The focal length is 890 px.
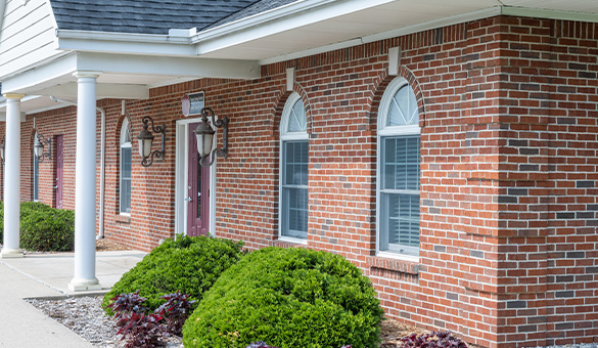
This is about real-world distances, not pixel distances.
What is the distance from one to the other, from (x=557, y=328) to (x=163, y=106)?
29.5 ft

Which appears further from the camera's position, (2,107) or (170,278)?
(2,107)

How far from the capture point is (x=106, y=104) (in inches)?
706

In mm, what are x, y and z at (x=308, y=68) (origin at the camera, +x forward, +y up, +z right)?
(10883, 1289, 112)

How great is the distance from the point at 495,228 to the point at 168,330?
3166mm

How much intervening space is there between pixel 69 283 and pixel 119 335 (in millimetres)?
3637

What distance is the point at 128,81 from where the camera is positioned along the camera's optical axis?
14898mm

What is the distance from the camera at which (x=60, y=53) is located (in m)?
11.6

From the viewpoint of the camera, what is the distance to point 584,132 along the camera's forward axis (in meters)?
8.12

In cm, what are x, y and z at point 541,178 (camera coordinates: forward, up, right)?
(788, -4, 214)

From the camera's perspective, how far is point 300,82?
11065 mm

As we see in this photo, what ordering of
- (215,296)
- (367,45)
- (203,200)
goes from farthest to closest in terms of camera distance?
(203,200) > (367,45) > (215,296)

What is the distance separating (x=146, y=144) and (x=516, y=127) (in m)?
8.60

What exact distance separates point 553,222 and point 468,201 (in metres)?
0.77

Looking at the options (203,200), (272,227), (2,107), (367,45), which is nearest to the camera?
(367,45)

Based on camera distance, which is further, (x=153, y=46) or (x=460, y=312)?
(x=153, y=46)

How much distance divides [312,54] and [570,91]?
360 cm

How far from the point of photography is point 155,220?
15.7 m

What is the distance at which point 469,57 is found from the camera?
811cm

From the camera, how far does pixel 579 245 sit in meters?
8.08

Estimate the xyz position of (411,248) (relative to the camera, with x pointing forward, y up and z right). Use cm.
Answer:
(930, -77, 117)

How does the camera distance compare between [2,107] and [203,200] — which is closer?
[203,200]

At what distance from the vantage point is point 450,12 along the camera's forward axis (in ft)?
26.5
